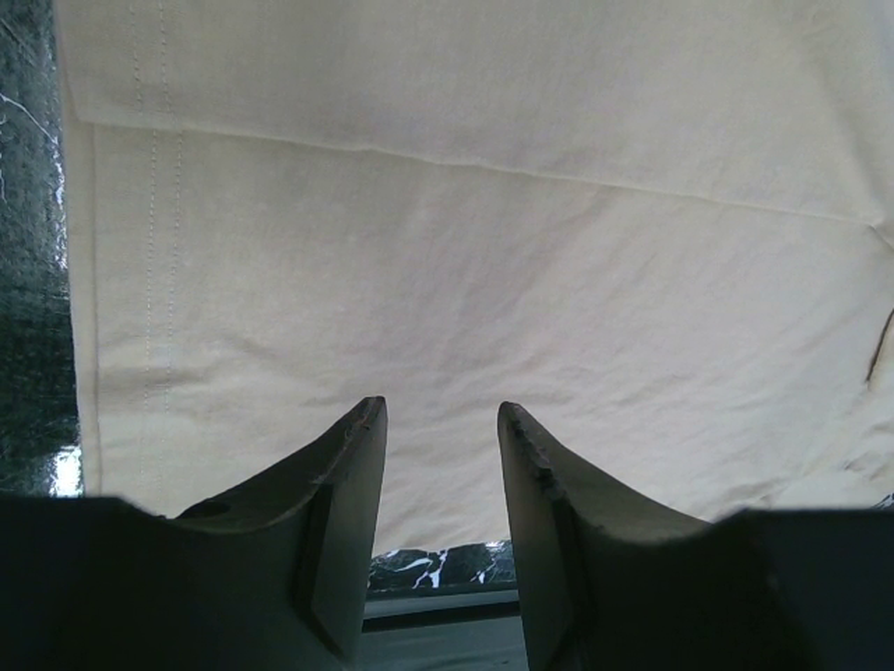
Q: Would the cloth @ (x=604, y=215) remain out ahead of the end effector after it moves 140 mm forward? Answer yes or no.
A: no
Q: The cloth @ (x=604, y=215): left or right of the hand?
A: right
